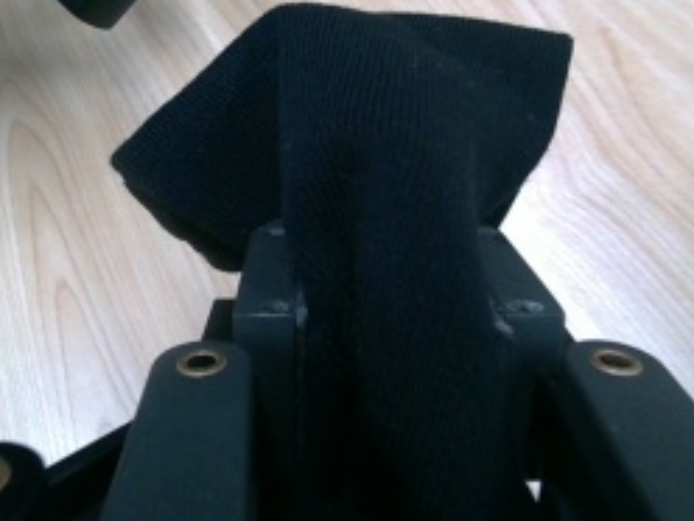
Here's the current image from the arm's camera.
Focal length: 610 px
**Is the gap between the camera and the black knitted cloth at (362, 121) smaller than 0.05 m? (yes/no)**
No

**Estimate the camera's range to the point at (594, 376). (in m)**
0.070

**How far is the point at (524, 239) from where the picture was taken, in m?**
0.202

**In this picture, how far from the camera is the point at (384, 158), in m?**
0.078

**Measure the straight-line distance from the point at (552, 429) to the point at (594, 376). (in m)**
0.008

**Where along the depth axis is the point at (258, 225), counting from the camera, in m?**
0.103

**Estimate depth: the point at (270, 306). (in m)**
0.075

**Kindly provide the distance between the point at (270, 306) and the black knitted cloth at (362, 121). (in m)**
0.027

